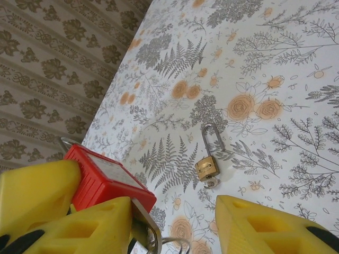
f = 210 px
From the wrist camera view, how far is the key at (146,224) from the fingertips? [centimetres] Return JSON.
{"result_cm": 1.5}
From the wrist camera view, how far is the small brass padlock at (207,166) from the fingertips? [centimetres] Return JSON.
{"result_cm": 19.5}
